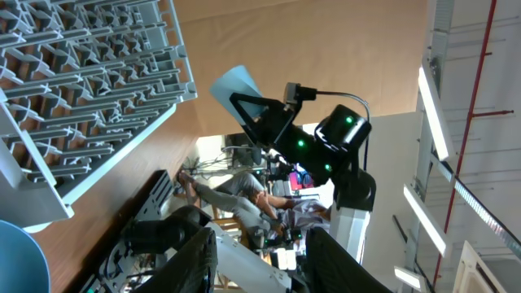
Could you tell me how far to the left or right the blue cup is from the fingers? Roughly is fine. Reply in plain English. Approximately 28 centimeters to the left.
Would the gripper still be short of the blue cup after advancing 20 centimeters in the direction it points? no
